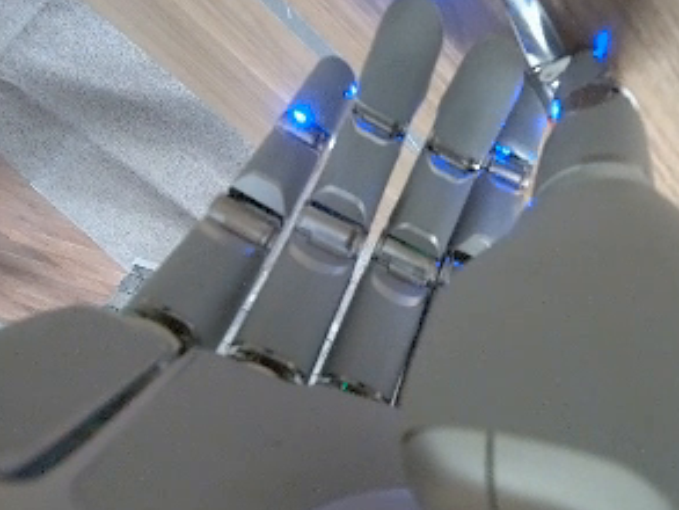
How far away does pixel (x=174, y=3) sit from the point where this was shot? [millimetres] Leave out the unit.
246

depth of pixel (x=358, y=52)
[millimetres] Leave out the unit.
173

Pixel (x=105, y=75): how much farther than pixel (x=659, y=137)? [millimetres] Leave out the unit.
366

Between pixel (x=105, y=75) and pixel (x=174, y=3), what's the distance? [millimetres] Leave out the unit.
263

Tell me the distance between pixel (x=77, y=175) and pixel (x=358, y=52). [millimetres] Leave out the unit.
374

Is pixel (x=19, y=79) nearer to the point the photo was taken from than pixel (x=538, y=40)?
no

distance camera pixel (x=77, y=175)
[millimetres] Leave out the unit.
477

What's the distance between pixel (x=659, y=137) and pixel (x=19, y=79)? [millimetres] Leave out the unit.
486

